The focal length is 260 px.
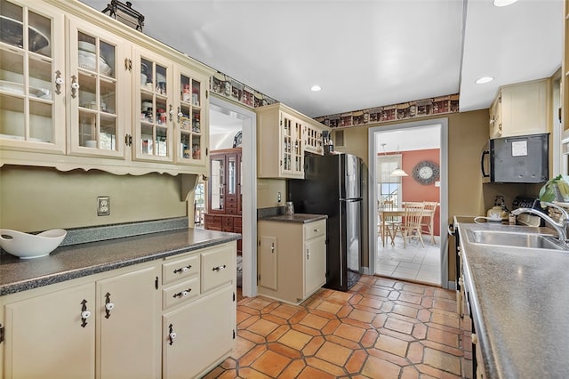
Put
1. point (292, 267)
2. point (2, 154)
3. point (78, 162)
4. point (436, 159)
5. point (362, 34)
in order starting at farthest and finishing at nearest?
point (436, 159), point (292, 267), point (362, 34), point (78, 162), point (2, 154)

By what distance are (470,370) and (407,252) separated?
3.63 metres

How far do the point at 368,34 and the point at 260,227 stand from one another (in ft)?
7.15

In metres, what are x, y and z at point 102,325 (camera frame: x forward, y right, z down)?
(1.21, -0.83, 0.62)

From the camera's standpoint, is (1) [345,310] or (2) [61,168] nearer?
(2) [61,168]

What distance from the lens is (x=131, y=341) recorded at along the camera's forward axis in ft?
4.30

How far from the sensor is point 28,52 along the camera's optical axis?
122 cm

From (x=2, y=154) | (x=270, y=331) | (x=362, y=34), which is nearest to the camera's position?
(x=2, y=154)

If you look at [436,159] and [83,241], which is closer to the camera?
[83,241]

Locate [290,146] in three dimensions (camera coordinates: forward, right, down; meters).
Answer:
(3.21, 0.07, -0.53)

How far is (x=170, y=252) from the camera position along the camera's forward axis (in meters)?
1.47

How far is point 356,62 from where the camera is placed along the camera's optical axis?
2.39 meters

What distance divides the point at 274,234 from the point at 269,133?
46.1 inches

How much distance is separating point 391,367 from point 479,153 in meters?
2.70

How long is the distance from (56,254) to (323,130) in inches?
132

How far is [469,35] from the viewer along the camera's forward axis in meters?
1.62

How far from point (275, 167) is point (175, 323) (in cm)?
188

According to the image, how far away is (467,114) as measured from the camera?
327cm

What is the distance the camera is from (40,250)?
49.6 inches

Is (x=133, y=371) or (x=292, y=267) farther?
(x=292, y=267)

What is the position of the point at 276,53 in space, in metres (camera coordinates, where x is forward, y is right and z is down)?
(2.24, -0.06, -1.15)

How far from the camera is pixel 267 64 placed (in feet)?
8.02

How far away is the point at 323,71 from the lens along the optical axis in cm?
258
